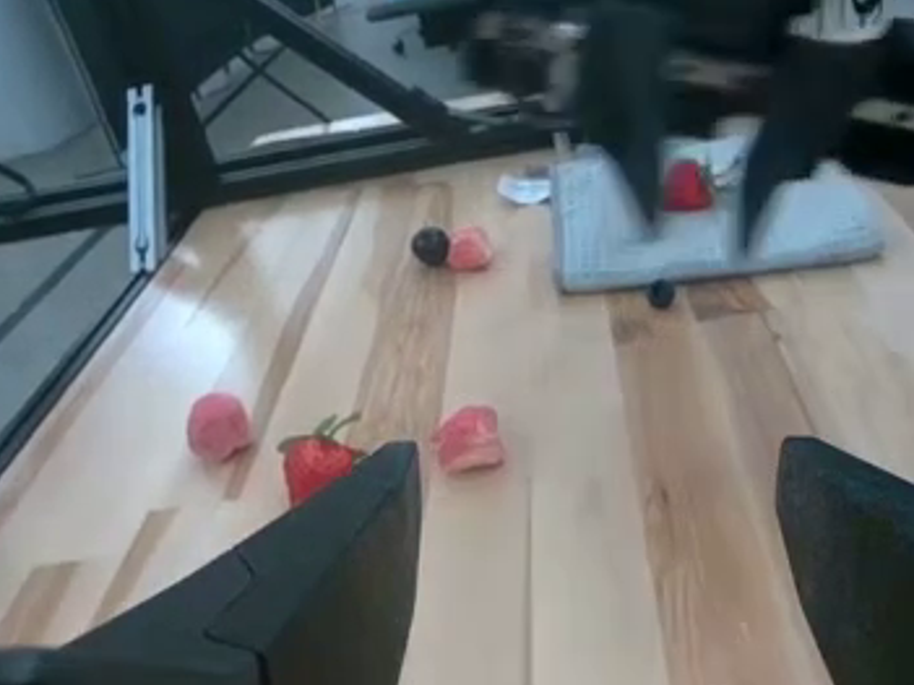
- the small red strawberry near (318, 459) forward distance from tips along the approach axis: 0.215 m.
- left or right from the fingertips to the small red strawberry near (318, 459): Left.
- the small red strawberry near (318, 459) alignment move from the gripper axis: 0.094 m to the left, then 0.122 m down.
